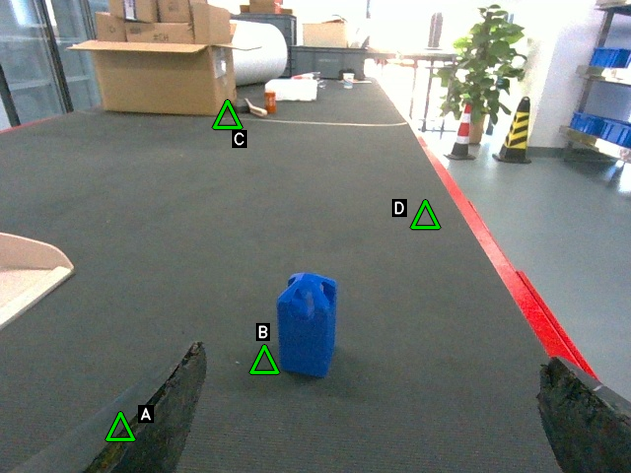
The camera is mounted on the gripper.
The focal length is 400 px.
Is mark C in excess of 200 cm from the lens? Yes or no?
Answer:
No
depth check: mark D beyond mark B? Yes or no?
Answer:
Yes
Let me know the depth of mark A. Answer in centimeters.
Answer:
~6.8 cm
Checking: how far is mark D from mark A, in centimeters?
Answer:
~69.9 cm
